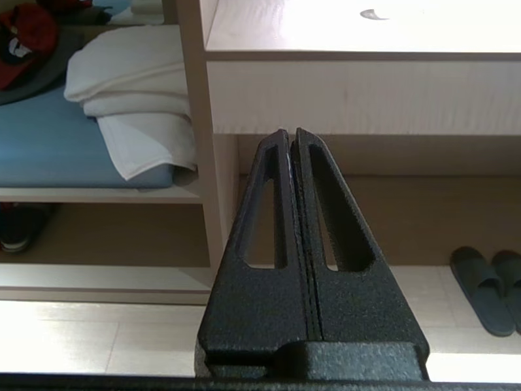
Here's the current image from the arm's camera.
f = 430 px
<question>The smaller-looking slipper seen at [476, 277] — depth?</question>
<answer>1.161 metres</answer>
<question>how wide the smaller-looking slipper seen at [476, 277] is?</question>
<answer>0.102 metres</answer>
